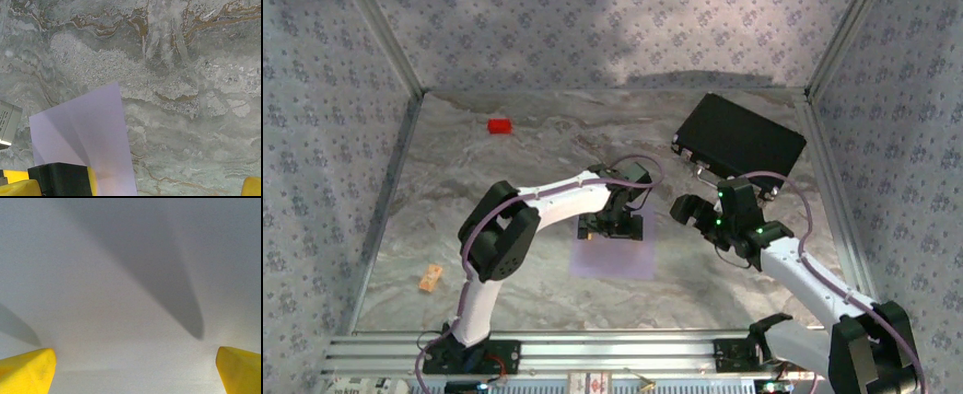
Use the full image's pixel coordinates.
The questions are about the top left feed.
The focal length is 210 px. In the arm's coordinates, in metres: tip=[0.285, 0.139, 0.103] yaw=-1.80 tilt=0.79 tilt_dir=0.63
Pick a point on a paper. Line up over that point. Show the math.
Paper: pixel (94, 137)
Spot straight below the gripper: (208, 158)
Offset right in the image ≈ -0.133 m
Offset up in the image ≈ 0.012 m
Image right, in the arm's axes = (cos(yaw), sin(yaw)) = (cos(-1.80), sin(-1.80)) = (-0.227, -0.974)
Image up, in the arm's axes = (-sin(yaw), cos(yaw)) = (0.974, -0.227)
Move = offset right × image right + offset up × image up = -0.133 × (-0.227, -0.974) + 0.012 × (0.974, -0.227) = (0.042, 0.127) m
Goal = tip + move = (0.285, 0.139) + (0.042, 0.127) = (0.327, 0.266) m
Distance to move = √(0.042² + 0.127²) = 0.134 m
Already lined up (within 0.02 m)? 0.134 ≥ 0.02, so no
